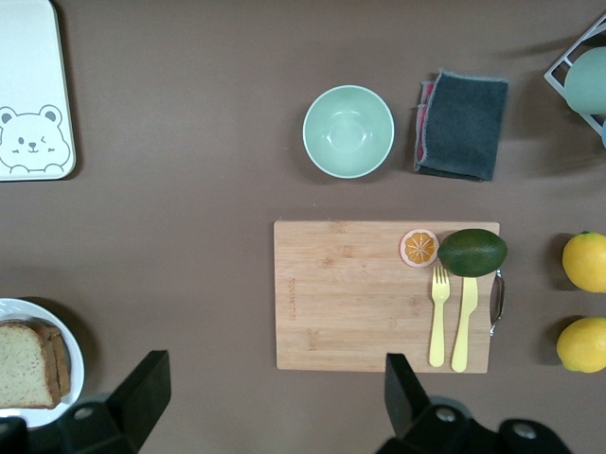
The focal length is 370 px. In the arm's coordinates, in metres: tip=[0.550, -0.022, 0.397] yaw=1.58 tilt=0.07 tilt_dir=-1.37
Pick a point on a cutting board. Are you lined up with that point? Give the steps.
Cutting board: pixel (352, 305)
Where the gripper would land: (313, 234)
Gap right in the image ≈ 0.058 m
Gap up in the image ≈ -0.110 m
Image right, in the arm's axes = (cos(yaw), sin(yaw)) = (cos(1.58), sin(1.58)) = (-0.009, 1.000)
Image up, in the arm's axes = (-sin(yaw), cos(yaw)) = (-1.000, -0.009)
Move = gap right × image right + gap up × image up = 0.058 × (-0.009, 1.000) + (-0.110) × (-1.000, -0.009) = (0.109, 0.059) m
Goal = tip + move = (0.550, -0.022) + (0.109, 0.059) = (0.659, 0.037) m
Length of the move = √(0.109² + 0.059²) = 0.124 m
Lined up (within 0.02 m)? 0.124 ≥ 0.02, so no
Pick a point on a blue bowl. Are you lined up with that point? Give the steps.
Blue bowl: pixel (347, 125)
Where the gripper would land: (313, 234)
Gap right in the image ≈ 0.050 m
Gap up in the image ≈ 0.160 m
Image right, in the arm's axes = (cos(yaw), sin(yaw)) = (cos(1.58), sin(1.58)) = (-0.009, 1.000)
Image up, in the arm's axes = (-sin(yaw), cos(yaw)) = (-1.000, -0.009)
Move = gap right × image right + gap up × image up = 0.050 × (-0.009, 1.000) + 0.160 × (-1.000, -0.009) = (-0.160, 0.049) m
Goal = tip + move = (0.550, -0.022) + (-0.160, 0.049) = (0.390, 0.027) m
Length of the move = √((-0.160)² + 0.049²) = 0.167 m
Lined up (within 0.02 m)? 0.167 ≥ 0.02, so no
